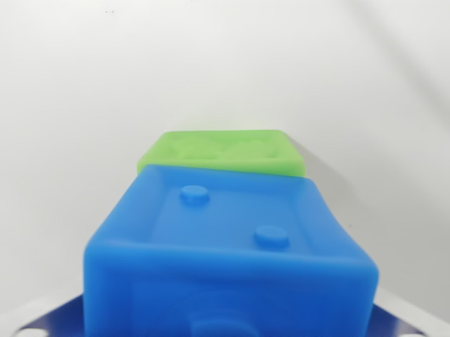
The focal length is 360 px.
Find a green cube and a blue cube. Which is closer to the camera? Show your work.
Green cube: at (256, 151), depth ≈ 12.3 cm
Blue cube: at (204, 253), depth ≈ 7.0 cm
Comparison: 7.0 < 12.3
Closer to the camera: blue cube
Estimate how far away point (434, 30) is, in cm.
14.6
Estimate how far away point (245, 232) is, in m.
0.079
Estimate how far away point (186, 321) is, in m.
0.072
